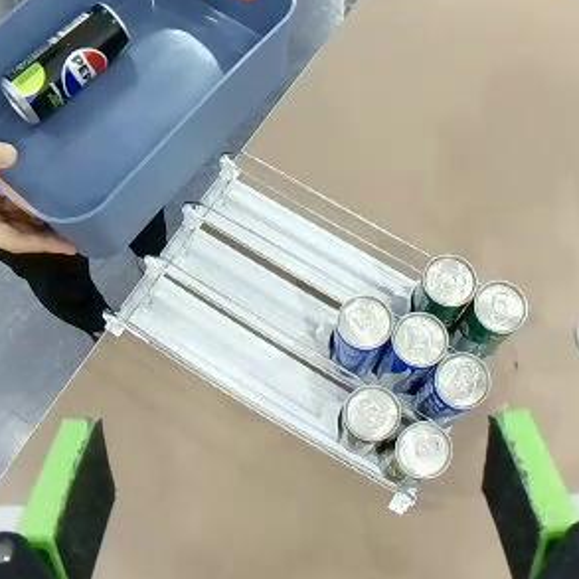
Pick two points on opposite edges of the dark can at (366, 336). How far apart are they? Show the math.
Real span ≈ 4.6 cm
Endpoints: (337, 326), (385, 343)
Span in the image = √((385 − 337)² + (343 − 326)²) = 51 px
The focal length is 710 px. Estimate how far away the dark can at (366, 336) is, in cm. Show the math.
Distance = focal length × real span ÷ span in the image = 710 × 4.6 ÷ 51 = 64.0 cm
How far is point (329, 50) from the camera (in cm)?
93.9
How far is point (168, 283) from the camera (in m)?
0.787
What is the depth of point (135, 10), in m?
0.677
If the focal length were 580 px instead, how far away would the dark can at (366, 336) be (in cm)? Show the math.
Distance = focal length × real span ÷ span in the image = 580 × 4.6 ÷ 51 = 52.3 cm
